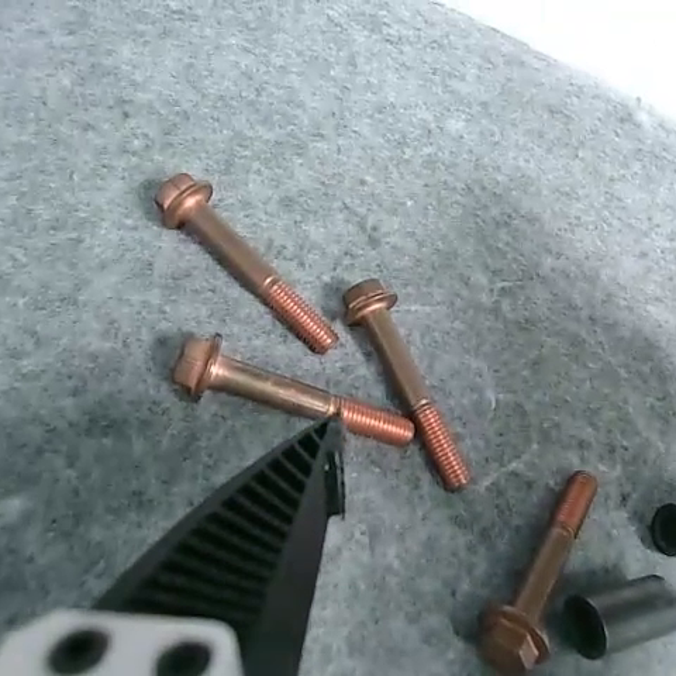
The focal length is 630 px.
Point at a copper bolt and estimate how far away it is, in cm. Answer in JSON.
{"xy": [183, 196], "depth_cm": 20.3}
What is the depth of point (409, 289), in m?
0.241
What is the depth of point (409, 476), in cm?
19.8
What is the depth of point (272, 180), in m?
0.244
